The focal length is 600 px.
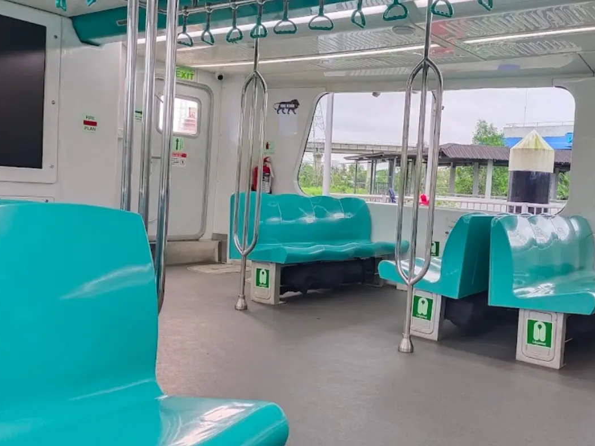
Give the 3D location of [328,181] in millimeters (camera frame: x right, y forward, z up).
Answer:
(376, 7170, 501)

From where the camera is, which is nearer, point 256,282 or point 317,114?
point 256,282

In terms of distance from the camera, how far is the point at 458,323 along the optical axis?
426 centimetres

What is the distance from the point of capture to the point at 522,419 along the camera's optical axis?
275 cm

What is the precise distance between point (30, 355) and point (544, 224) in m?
3.81

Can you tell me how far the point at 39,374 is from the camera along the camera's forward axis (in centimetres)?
144

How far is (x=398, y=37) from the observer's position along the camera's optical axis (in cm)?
468

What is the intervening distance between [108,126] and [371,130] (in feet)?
9.93

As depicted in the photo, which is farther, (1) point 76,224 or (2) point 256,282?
(2) point 256,282

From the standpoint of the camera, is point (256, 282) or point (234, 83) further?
point (234, 83)

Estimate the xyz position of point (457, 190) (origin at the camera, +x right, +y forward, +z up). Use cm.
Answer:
(173, 641, 35)

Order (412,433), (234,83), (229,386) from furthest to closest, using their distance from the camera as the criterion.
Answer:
(234,83) → (229,386) → (412,433)

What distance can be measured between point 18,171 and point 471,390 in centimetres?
351

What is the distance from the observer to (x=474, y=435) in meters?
2.54

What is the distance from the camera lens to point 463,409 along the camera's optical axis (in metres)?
2.85

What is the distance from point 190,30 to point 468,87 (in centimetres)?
276

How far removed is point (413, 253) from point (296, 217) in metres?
2.12

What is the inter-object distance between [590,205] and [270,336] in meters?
3.18

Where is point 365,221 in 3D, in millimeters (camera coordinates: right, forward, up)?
(736, 6468, 15)

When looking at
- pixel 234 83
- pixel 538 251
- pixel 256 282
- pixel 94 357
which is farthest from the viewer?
pixel 234 83

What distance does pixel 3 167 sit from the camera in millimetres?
4449

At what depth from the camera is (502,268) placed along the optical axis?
3.78 m

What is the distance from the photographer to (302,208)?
19.1 ft
